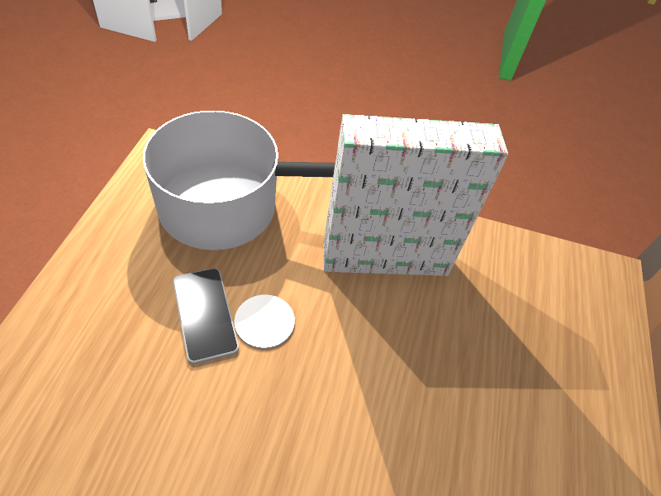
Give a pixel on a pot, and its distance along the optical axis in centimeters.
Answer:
(217, 173), 93.1 centimeters

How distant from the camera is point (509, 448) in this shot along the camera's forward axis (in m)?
0.69

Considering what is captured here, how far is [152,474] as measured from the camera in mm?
632

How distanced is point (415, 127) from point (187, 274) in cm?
39.7

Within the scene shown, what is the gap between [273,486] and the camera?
0.64m

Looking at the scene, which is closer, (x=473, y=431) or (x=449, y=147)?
(x=449, y=147)

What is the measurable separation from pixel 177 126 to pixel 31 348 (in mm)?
390

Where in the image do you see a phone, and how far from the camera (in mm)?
(205, 316), 756 mm

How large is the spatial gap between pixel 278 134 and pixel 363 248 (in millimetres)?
1292

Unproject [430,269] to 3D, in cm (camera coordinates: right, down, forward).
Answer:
(15.7, 3.3, 83.4)

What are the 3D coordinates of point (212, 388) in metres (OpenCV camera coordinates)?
(-0.156, 0.186, 0.702)

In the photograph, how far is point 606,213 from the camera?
74.99 inches

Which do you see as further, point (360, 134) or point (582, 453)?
point (582, 453)

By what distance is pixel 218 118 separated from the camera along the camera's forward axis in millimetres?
871

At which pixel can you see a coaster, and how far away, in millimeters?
(264, 321), 765 millimeters

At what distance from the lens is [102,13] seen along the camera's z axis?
2.21 meters

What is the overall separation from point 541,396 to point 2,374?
0.72 metres

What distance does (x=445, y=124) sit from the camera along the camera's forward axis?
661 millimetres

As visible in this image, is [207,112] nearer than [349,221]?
No

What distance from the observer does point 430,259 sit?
2.671 ft

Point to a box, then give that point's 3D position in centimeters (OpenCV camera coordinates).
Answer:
[407, 193], at (10.1, -7.2, 69.2)
